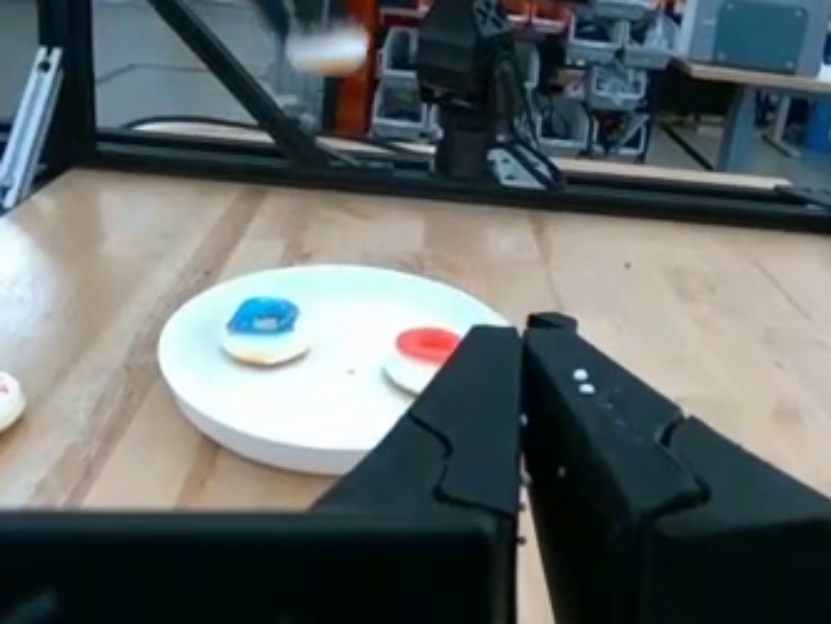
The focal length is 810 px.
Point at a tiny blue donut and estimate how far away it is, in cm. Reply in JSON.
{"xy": [265, 315], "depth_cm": 45.8}
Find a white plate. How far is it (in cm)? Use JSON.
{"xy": [298, 415], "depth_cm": 39.6}
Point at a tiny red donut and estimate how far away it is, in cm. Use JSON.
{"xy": [425, 343], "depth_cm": 44.8}
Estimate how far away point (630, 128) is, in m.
2.128
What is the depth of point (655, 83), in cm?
210.6
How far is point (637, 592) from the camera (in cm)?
6.1
